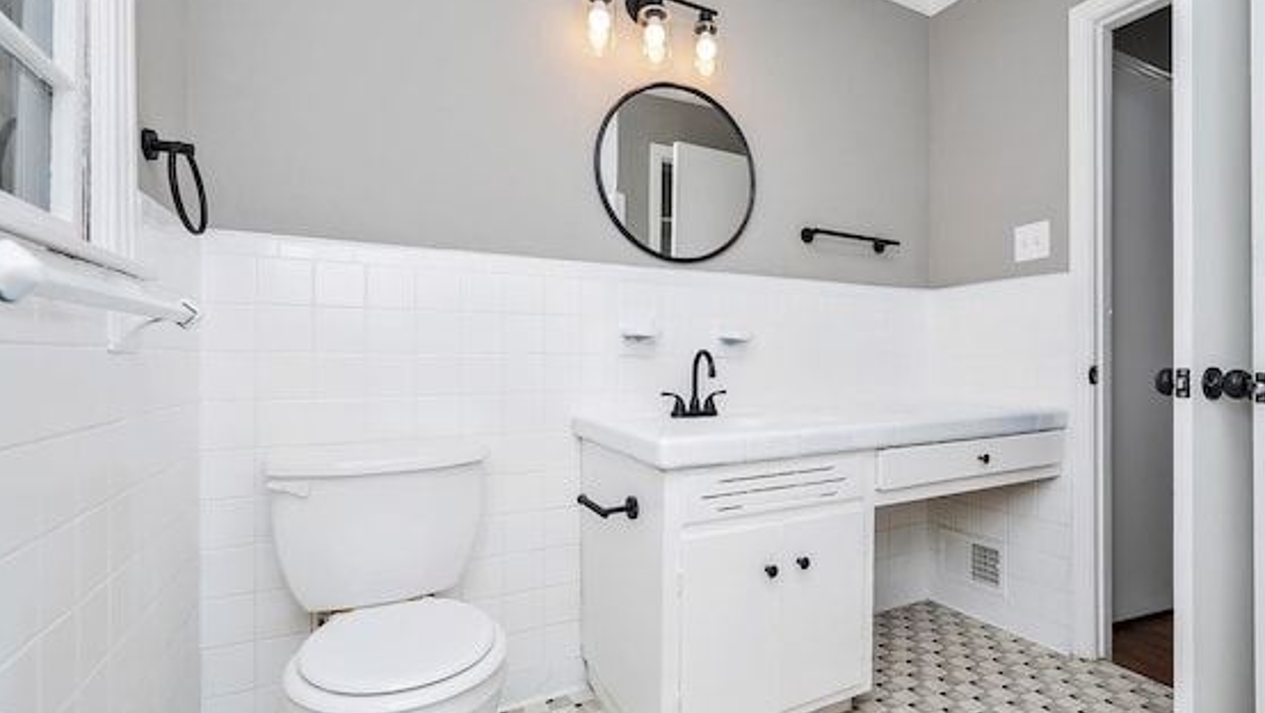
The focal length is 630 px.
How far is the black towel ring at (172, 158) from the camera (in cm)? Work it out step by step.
Endpoints: (144, 127), (205, 233)
Physical span ~ 23.8 cm
Apparent span = sqrt((205 - 144)**2 + (233 - 127)**2) = 122 px
Distance from the camera = focal length * physical span / apparent span = 630 * 23.8 / 122 = 122.9 cm
